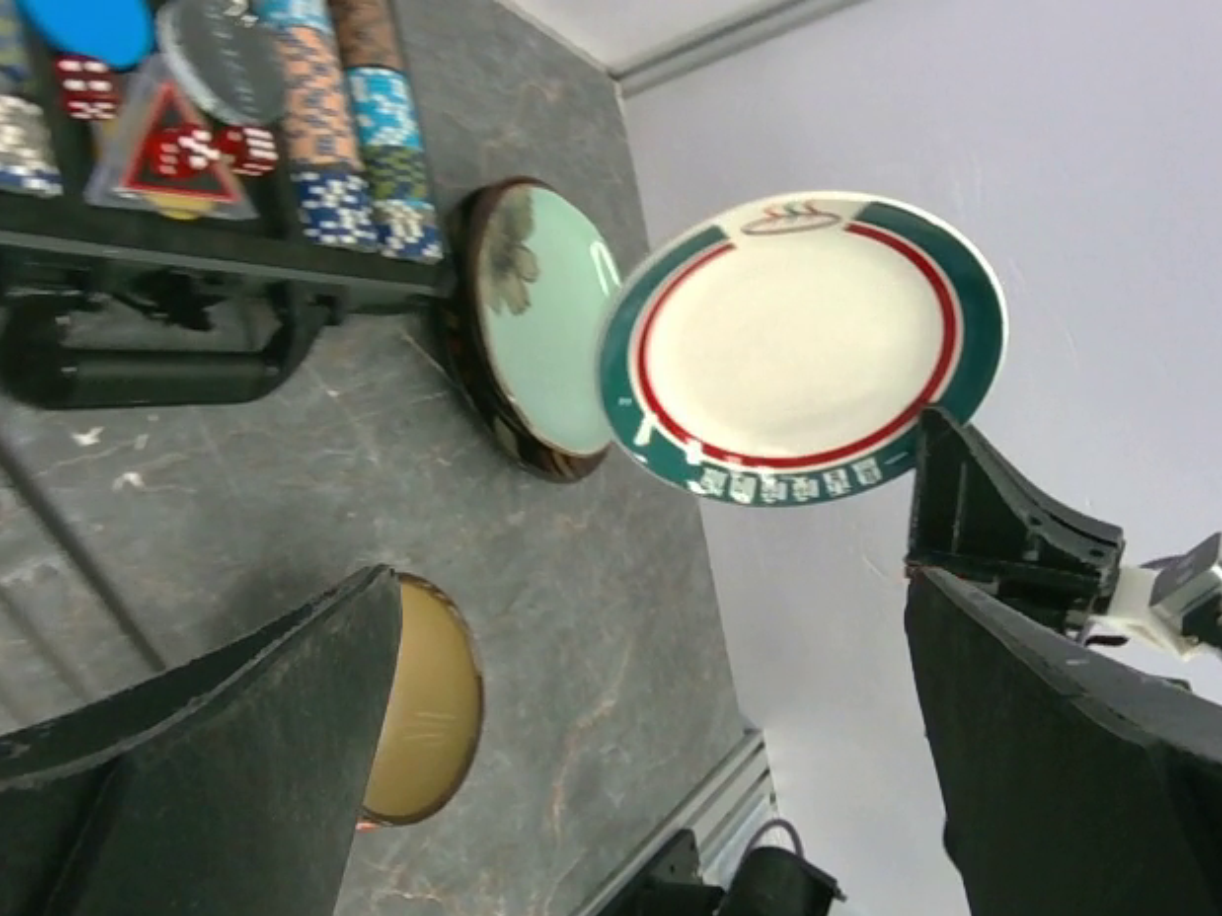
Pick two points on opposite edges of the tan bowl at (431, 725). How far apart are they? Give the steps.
Actual size: about 10.5 cm
Edge pixels: (412, 822), (449, 598)
Apparent size = sqrt((449 - 412)^2 + (822 - 598)^2) = 227 px
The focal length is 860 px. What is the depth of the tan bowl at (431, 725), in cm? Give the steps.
Depth = focal length * actual size / apparent size = 860 * 10.5 / 227 = 39.8 cm
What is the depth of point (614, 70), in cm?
90.8
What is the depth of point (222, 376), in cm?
39.3
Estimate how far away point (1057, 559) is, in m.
0.43
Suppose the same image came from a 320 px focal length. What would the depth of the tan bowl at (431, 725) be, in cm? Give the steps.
Depth = focal length * actual size / apparent size = 320 * 10.5 / 227 = 14.8 cm
